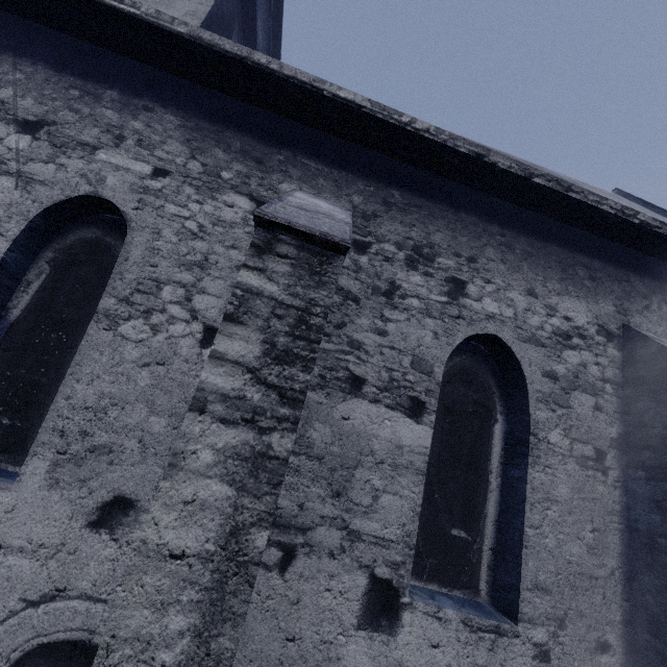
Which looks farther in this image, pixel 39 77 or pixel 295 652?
pixel 39 77

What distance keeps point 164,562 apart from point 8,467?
236 cm

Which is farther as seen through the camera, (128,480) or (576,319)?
(576,319)

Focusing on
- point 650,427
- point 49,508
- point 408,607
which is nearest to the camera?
point 49,508

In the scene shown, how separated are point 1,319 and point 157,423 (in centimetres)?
190

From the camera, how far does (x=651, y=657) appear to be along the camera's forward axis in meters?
2.98

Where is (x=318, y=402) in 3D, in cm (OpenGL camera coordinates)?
(-15, -67, -320)

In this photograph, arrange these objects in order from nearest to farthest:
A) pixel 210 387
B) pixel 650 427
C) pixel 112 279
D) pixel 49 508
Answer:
pixel 210 387, pixel 49 508, pixel 112 279, pixel 650 427

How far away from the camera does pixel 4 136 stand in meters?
3.32

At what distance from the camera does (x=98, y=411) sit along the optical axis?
2846 mm

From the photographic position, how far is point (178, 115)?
375cm

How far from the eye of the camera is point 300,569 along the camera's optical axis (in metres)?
2.82

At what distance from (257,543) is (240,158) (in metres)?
3.71

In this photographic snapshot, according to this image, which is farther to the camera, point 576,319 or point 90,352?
point 576,319

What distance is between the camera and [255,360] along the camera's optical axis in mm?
2020

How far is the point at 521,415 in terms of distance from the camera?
3701 millimetres

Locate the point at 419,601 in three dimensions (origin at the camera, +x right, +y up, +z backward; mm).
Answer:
(753, -2351, -2922)

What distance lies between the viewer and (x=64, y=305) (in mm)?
3316

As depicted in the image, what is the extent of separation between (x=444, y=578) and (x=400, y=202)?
4104mm

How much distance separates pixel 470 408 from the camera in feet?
12.7

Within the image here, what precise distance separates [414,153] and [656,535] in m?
4.65

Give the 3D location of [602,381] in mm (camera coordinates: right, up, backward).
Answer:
(3118, -561, -3859)

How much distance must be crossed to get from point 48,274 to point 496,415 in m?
5.07
